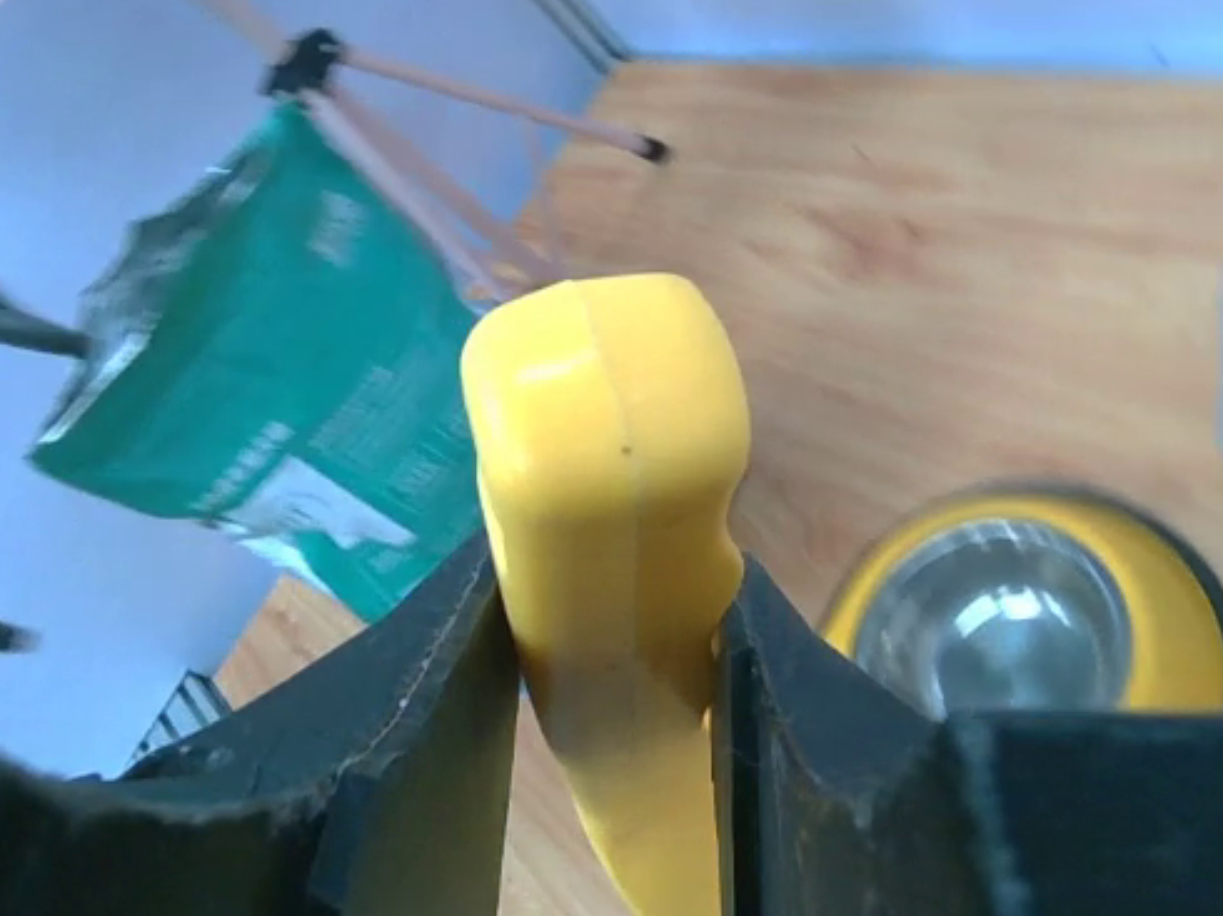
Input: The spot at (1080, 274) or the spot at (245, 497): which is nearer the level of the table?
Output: spot at (1080, 274)
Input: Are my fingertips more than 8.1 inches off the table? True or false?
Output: true
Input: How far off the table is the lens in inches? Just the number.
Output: 20
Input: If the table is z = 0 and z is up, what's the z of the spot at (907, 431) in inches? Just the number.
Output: 0
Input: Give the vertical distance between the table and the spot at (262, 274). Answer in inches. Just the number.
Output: 14
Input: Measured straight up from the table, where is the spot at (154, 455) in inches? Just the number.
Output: 13
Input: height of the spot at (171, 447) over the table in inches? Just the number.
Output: 13
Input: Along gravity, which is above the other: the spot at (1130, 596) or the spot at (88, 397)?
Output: spot at (88, 397)
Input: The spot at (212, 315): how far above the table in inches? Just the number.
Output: 14
